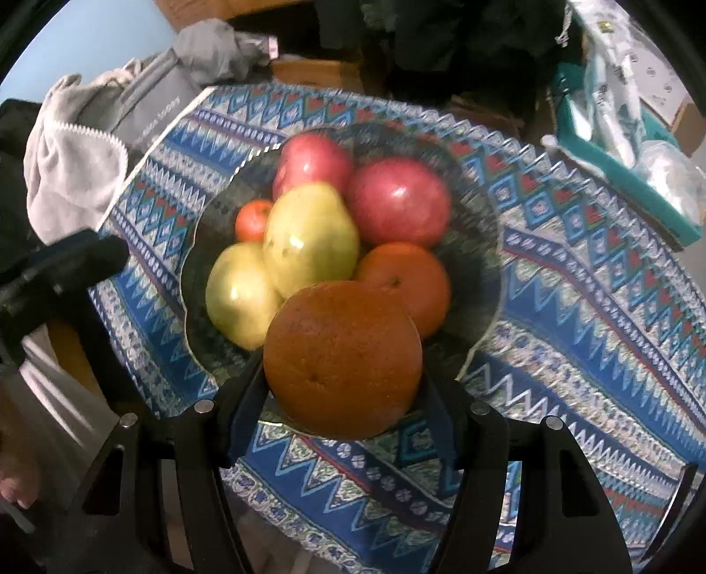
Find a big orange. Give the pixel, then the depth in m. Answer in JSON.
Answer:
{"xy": [342, 360], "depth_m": 0.084}

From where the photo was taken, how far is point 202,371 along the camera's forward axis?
0.213 m

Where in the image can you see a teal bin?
[618, 176]

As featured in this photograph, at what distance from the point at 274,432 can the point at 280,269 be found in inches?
5.15

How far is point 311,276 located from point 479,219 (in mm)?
115

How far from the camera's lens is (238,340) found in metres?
0.182

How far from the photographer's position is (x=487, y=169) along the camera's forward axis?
0.204 m

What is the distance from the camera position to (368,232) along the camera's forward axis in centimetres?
17.4

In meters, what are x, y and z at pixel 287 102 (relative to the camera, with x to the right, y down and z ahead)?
(-0.068, -0.230, 0.281)

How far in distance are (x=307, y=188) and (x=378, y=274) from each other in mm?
66

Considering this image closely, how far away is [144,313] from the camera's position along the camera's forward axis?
0.813ft

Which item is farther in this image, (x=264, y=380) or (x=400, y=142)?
(x=400, y=142)

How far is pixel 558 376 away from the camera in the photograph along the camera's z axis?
0.140m

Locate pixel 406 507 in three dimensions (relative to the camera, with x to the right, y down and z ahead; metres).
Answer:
(0.044, 0.150, 0.135)

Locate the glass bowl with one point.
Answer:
(480, 247)

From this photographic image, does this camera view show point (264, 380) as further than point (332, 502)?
No

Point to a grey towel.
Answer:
[74,176]

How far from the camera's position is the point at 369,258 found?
6.48 inches

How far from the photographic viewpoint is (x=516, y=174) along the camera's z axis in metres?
0.195

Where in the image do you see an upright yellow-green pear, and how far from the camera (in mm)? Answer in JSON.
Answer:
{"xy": [308, 238], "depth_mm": 145}

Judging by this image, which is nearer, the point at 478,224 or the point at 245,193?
the point at 478,224

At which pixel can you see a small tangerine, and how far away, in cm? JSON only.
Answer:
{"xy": [253, 218], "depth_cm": 21.0}

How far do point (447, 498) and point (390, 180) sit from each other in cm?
21.0
